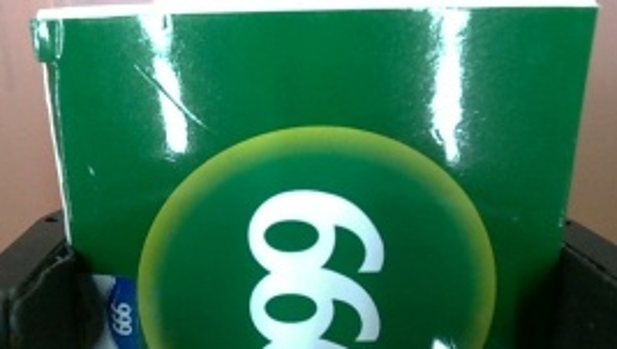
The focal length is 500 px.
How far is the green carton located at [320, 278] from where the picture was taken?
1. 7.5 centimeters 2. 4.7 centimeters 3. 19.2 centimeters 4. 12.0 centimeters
1. 7.5 centimeters
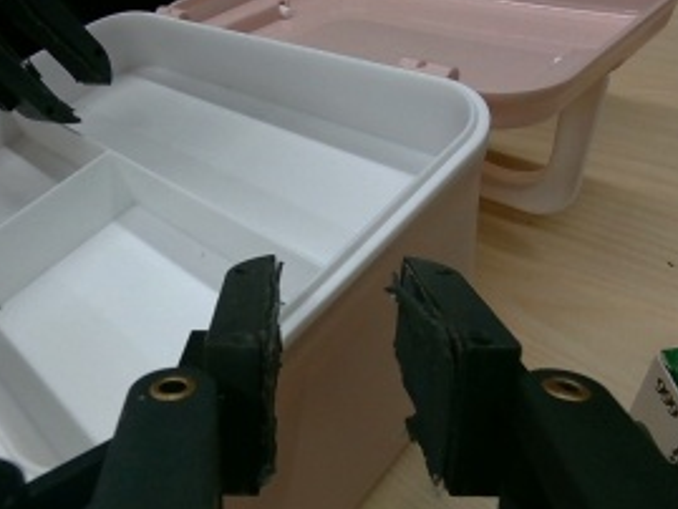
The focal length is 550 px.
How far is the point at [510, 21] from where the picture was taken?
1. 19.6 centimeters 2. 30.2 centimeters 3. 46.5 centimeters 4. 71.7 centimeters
2. 30.2 centimeters
